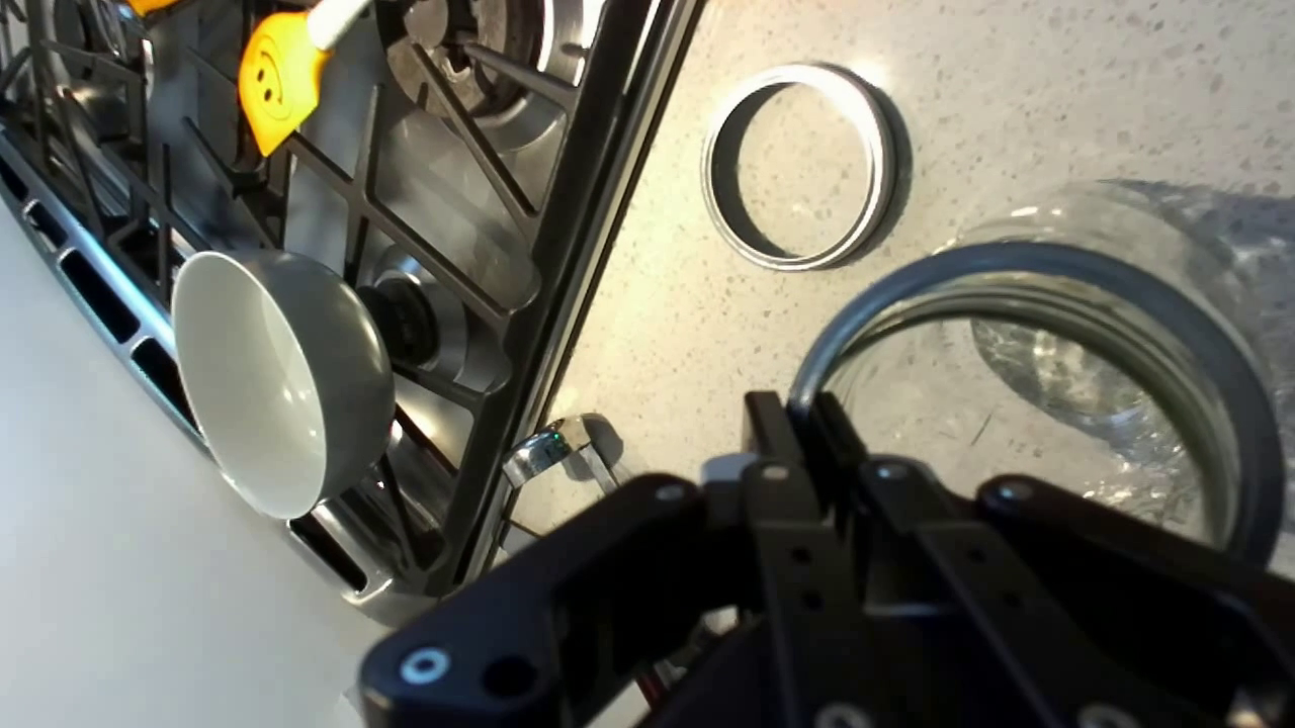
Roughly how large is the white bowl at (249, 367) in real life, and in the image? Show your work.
Real size ≈ 15.8 cm
Opposite edges: (233, 252), (337, 493)
Size in pixels = √((337 - 233)² + (493 - 252)²) = 262 px
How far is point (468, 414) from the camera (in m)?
0.497
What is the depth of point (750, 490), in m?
0.123
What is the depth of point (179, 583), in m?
0.573
